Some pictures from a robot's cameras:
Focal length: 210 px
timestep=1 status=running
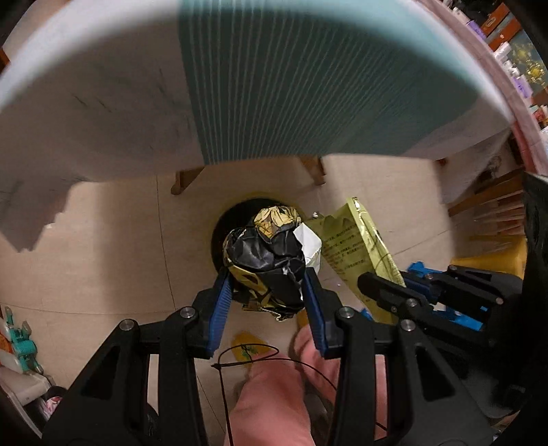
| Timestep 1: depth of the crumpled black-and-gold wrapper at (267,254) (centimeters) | 12.8 |
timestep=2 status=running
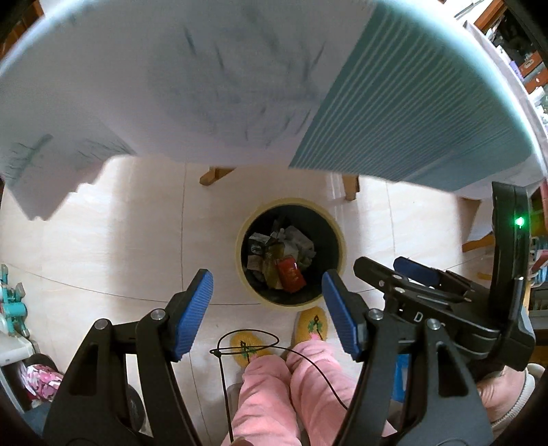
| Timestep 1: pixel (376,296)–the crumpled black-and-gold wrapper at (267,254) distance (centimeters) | 9.2 |
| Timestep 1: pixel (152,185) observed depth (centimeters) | 66.2 |
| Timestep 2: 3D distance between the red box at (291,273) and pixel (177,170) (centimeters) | 50.3 |
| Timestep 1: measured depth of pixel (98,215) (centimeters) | 60.4 |
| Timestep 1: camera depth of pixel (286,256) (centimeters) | 12.9 |
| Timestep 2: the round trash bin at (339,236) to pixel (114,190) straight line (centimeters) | 77.7 |
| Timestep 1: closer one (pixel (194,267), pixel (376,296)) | pixel (376,296) |
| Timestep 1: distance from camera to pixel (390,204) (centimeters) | 76.9 |
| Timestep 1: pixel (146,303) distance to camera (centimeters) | 57.6 |
